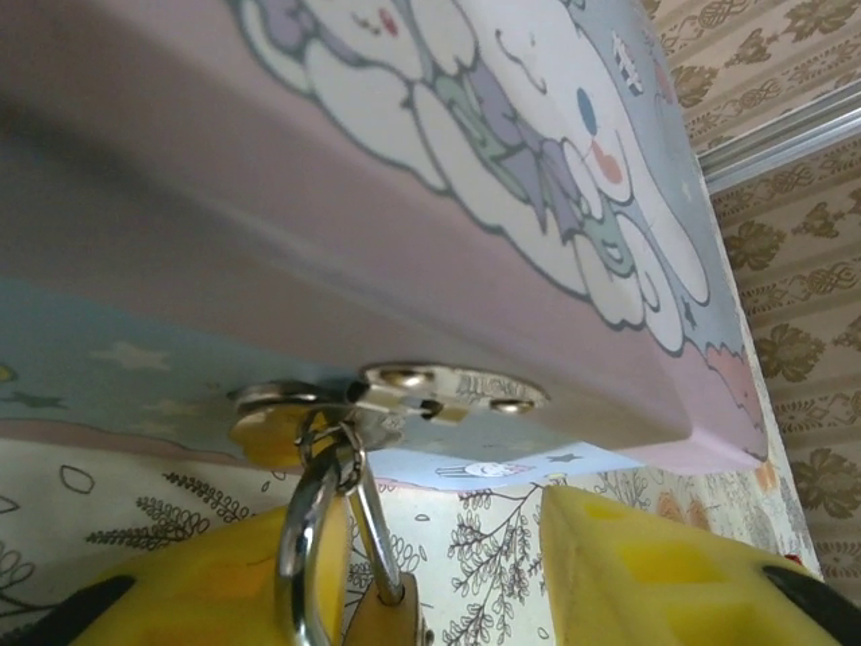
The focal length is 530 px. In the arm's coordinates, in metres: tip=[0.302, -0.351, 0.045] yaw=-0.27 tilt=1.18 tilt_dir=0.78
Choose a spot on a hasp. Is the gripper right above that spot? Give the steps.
Hasp: at (451, 388)
Where the gripper would land: (339, 528)
Offset right in the image ≈ -0.040 m (measured in the arm's xy plane; from this camera angle, the point appears right of the landing spot)
Offset up in the image ≈ 0.005 m
Image right, in the arm's axes = (cos(yaw), sin(yaw)) = (cos(-0.27), sin(-0.27)) = (0.964, -0.267)
Image up, in the arm's axes = (-sin(yaw), cos(yaw)) = (0.267, 0.964)
Move = offset right × image right + offset up × image up = -0.040 × (0.964, -0.267) + 0.005 × (0.267, 0.964) = (-0.037, 0.015) m
New position = tip + move = (0.302, -0.351) + (-0.037, 0.015) = (0.265, -0.336) m
Distance to move = √((-0.037)² + 0.015²) = 0.040 m
Lined up (within 0.02 m)? 0.040 ≥ 0.02, so no
